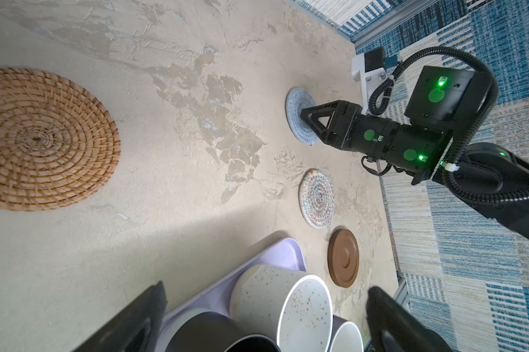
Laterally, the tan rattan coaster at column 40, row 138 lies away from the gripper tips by 7.1 in to the left.
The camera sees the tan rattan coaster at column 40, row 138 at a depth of 6.6 in.
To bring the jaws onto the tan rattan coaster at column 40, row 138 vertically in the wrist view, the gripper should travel 1.6 in up.
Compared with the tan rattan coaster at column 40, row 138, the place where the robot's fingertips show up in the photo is lower.
